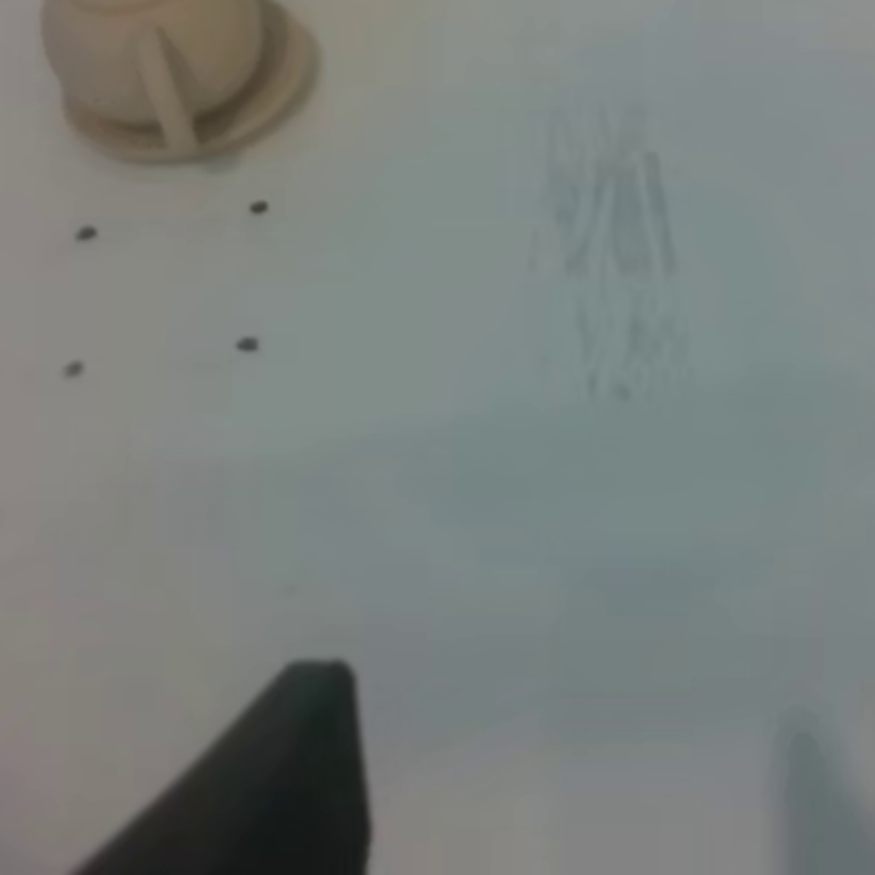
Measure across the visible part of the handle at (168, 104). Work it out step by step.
Physical size ≈ 5.1 cm
Opposite edges: (142, 29), (185, 153)
Size in the image = sqrt((185 - 142)^2 + (153 - 29)^2) = 131 px
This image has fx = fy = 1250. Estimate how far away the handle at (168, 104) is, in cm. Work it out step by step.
Distance from the camera = focal length * physical size / size in the image = 1250 * 5.1 / 131 = 48.7 cm
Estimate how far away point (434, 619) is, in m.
0.40
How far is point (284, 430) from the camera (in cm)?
44.8
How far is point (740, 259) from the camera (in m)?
0.47
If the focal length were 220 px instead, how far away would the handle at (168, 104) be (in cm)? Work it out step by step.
Distance from the camera = focal length * physical size / size in the image = 220 * 5.1 / 131 = 8.6 cm
